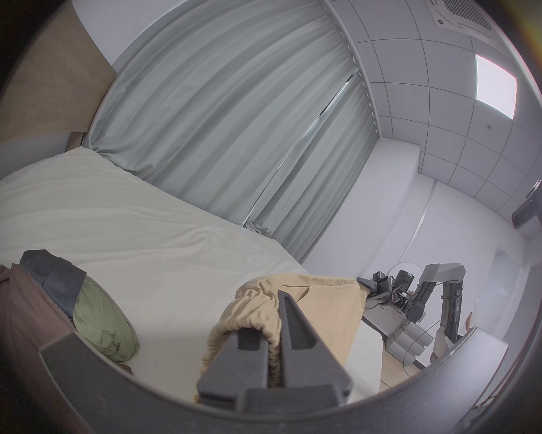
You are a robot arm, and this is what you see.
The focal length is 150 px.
1. Say which is more distant from the camera: the surface at (311,165) or the surface at (216,212).
The surface at (311,165).
2. Which is more close to camera, the surface at (342,273) or the surface at (149,222)?
The surface at (149,222).
3. Which has the larger depth value, the surface at (272,88) or the surface at (357,104)?
The surface at (357,104).
